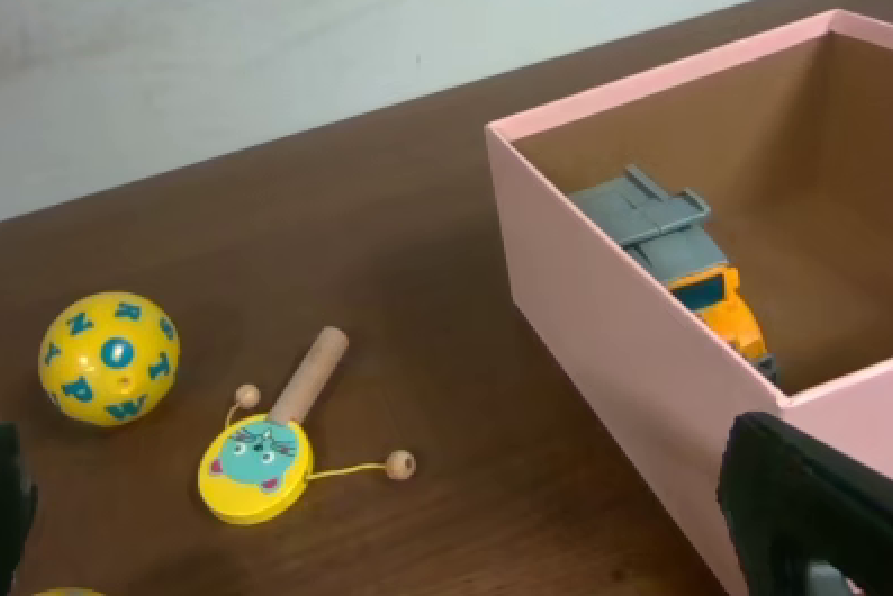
**Estimate how far from the lens the one-eyed yellow ball seen at (x=113, y=340) is.
Options: 683 millimeters | 331 millimeters | 475 millimeters**
331 millimeters

**Am I to the right of the wooden handle, meaning I should slide left?
Options: No | Yes**
Yes

**Given the gripper's current pointing direction, how far ahead of the fingertips is the wooden handle?
Options: 198 millimeters | 324 millimeters | 869 millimeters | 531 millimeters**
198 millimeters

**What lateral offset separates the one-eyed yellow ball seen at (x=113, y=340) from the gripper's fingertips?
Options: left 122 millimeters | right 122 millimeters**
left 122 millimeters

